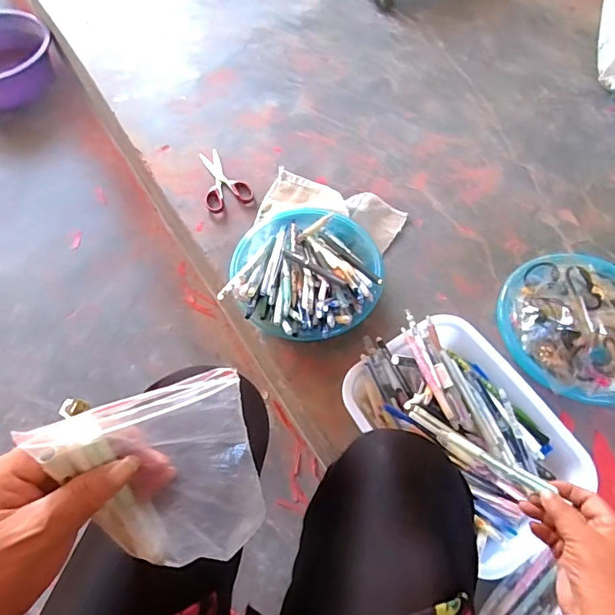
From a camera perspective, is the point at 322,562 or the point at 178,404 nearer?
the point at 178,404

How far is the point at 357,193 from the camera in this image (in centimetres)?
85.9

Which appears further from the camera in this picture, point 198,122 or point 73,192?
point 73,192

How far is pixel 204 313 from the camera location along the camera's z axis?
977 mm

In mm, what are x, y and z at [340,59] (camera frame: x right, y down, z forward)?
(73, -557, 1061)

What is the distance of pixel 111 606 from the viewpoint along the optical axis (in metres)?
0.371

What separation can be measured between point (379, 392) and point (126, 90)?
81.7 centimetres

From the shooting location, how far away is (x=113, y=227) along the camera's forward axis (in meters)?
1.037

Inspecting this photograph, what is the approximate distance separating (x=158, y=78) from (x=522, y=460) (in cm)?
101.2

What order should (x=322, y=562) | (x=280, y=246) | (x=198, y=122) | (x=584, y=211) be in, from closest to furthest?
(x=322, y=562), (x=280, y=246), (x=584, y=211), (x=198, y=122)

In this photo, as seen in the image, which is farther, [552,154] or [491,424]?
[552,154]

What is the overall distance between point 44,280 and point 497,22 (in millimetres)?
1169

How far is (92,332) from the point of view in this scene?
3.194 ft

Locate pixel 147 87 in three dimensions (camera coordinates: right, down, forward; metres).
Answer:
(-0.340, -0.467, 1.005)

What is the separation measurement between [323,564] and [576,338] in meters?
0.450

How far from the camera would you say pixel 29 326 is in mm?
947

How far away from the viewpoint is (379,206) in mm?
829

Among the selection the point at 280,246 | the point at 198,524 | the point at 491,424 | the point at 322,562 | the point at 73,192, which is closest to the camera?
the point at 198,524

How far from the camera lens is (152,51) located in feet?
3.567

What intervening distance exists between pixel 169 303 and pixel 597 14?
1.204 meters

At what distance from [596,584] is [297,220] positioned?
0.581 meters

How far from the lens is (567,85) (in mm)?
1022

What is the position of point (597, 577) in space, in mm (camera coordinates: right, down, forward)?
(234, 218, 382)
